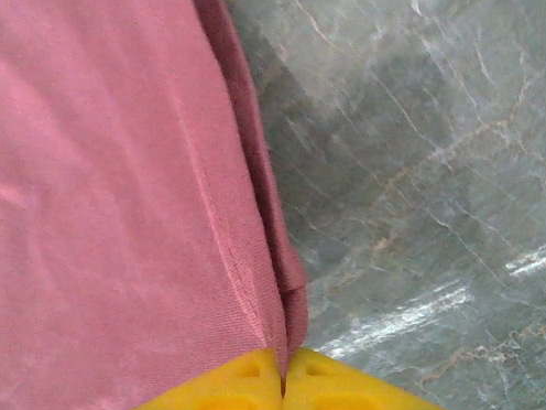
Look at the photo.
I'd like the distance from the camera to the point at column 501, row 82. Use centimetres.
~12.3 centimetres
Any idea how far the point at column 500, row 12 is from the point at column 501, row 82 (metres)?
~0.019 metres
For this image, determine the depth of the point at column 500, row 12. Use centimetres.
~11.9 centimetres
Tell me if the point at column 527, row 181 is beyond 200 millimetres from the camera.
no
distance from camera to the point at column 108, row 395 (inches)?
~7.1 inches
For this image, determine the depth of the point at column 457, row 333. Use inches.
~5.7 inches
